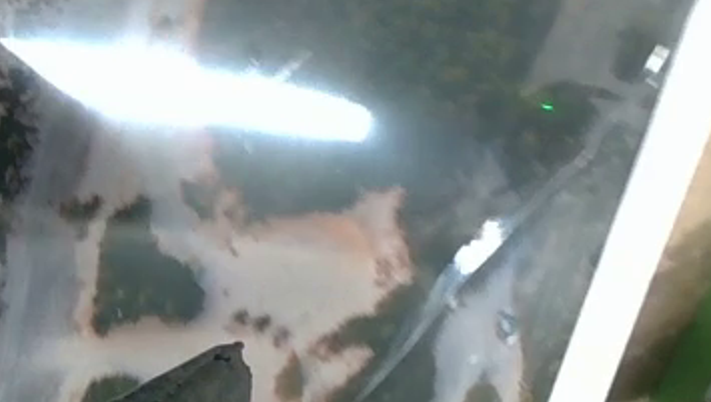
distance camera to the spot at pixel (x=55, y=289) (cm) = 17
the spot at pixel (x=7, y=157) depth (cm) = 15
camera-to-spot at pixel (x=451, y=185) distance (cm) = 20
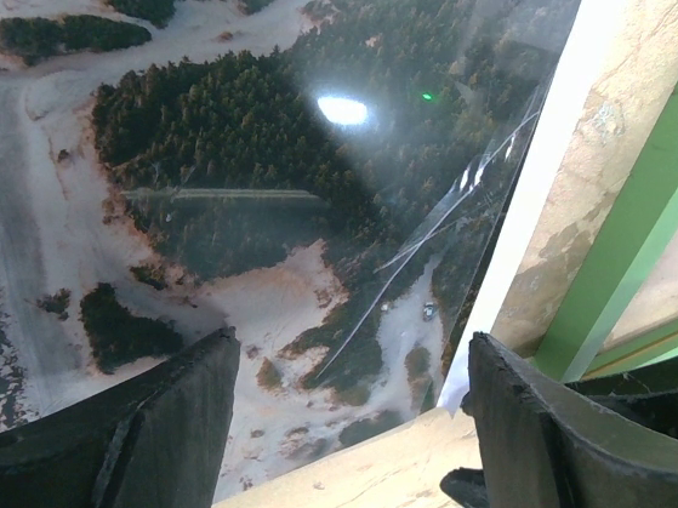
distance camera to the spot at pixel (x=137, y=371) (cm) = 14
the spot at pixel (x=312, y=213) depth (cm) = 13
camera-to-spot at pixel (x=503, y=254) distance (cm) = 18
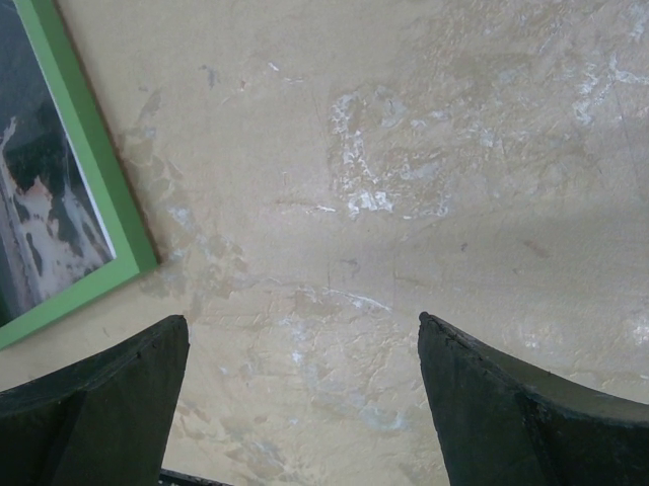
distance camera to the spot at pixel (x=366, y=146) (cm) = 27
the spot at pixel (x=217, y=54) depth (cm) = 31
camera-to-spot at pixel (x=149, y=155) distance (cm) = 35
